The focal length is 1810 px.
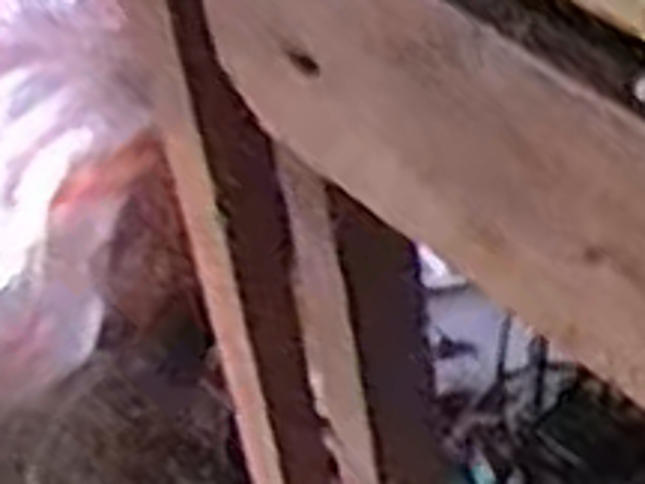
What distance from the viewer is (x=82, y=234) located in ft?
4.220

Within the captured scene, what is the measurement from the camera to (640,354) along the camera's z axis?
1.948 feet

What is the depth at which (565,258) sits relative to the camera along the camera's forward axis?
59.0 centimetres

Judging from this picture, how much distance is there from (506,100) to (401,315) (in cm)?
39.7

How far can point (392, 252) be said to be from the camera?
3.041 feet

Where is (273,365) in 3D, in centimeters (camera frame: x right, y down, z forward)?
(-2.9, 7.4, 108.6)

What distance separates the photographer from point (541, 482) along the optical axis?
101.5 centimetres

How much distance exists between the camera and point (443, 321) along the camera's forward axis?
1138 mm

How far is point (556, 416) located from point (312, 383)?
0.157 meters

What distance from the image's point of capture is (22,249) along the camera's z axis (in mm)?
1258

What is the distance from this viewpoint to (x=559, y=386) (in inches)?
39.76

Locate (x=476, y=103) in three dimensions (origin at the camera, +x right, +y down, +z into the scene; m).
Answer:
(0.052, -0.047, 0.606)

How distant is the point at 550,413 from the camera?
1.014m

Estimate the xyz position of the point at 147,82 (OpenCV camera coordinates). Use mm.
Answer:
(-110, -101, 1164)
